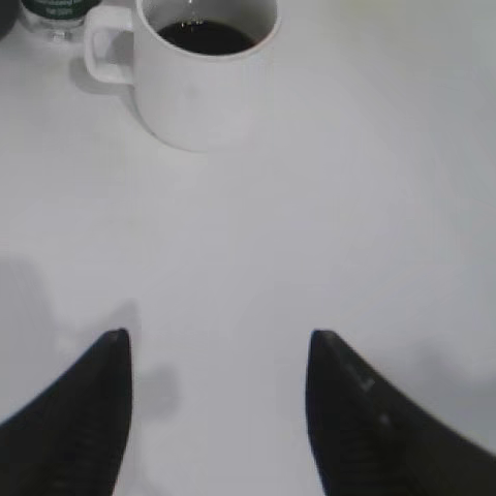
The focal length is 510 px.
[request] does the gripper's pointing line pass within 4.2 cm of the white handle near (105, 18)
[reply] no
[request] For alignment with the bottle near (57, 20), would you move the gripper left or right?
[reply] For the bottle near (57, 20), it's left.
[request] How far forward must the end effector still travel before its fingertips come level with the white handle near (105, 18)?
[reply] About 21 cm along the axis.
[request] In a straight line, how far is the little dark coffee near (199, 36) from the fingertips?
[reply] Something like 27 cm.
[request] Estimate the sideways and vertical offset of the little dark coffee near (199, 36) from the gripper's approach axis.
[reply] Go 1 cm to the left and 7 cm up.
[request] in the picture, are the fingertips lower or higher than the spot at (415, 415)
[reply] In the picture, the fingertips appear higher than the spot at (415, 415).
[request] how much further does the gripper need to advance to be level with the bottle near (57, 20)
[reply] 28 cm in the pointing direction.
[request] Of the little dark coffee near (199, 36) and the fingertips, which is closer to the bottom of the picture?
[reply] The fingertips are closer to the bottom edge than the little dark coffee near (199, 36).
